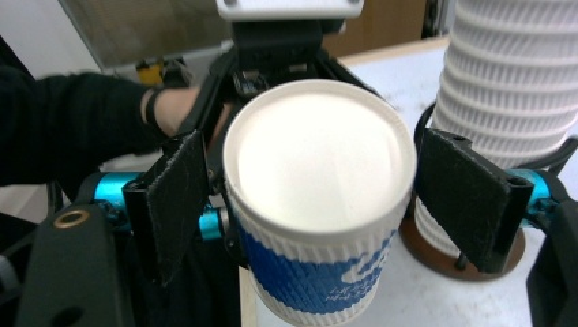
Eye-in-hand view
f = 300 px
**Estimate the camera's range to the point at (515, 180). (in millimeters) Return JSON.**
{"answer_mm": 69}

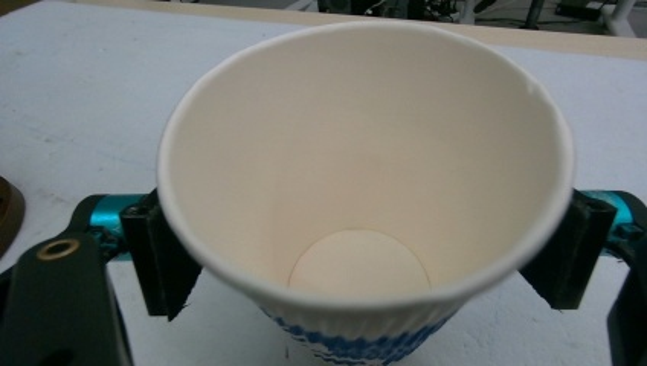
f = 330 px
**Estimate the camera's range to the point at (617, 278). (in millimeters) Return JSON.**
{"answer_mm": 127}

